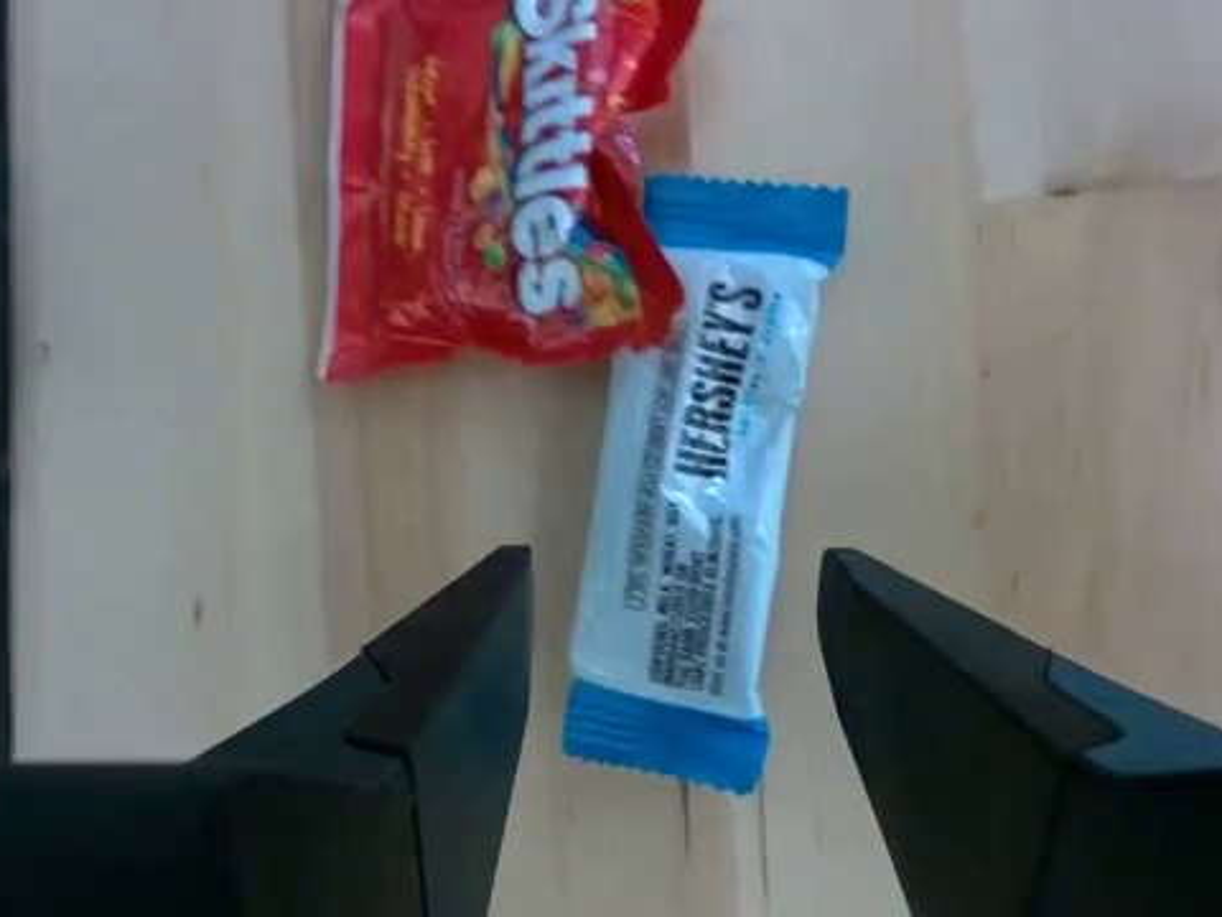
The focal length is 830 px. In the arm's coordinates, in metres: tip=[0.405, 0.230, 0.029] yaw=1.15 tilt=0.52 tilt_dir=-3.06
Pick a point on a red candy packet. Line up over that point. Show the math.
Red candy packet: pixel (490, 187)
Going straight down, the gripper lands at: (721, 586)
Error right in the picture ≈ -0.036 m
Error up in the picture ≈ 0.064 m
Picture right, in the arm's axes = (cos(yaw), sin(yaw)) = (cos(1.15), sin(1.15)) = (0.408, 0.913)
Picture up, in the arm's axes = (-sin(yaw), cos(yaw)) = (-0.913, 0.408)
Move = error right × picture right + error up × picture up = -0.036 × (0.408, 0.913) + 0.064 × (-0.913, 0.408) = (-0.073, -0.007) m
Target = tip + move = (0.405, 0.230) + (-0.073, -0.007) = (0.332, 0.223) m
Length of the move = √((-0.073)² + (-0.007)²) = 0.073 m
Lined up before moving (within 0.02 m)? 0.073 ≥ 0.02, so no
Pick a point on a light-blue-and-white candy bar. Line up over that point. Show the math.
Light-blue-and-white candy bar: pixel (698, 497)
Going straight down, the gripper lands at: (721, 586)
Error right in the picture ≈ -0.004 m
Error up in the picture ≈ 0.014 m
Picture right, in the arm's axes = (cos(yaw), sin(yaw)) = (cos(1.15), sin(1.15)) = (0.408, 0.913)
Picture up, in the arm's axes = (-sin(yaw), cos(yaw)) = (-0.913, 0.408)
Move = error right × picture right + error up × picture up = -0.004 × (0.408, 0.913) + 0.014 × (-0.913, 0.408) = (-0.014, 0.002) m
Target = tip + move = (0.405, 0.230) + (-0.014, 0.002) = (0.391, 0.232) m
Length of the move = √((-0.014)² + 0.002²) = 0.014 m
Lined up before moving (within 0.02 m)? 0.014 < 0.02, so yes
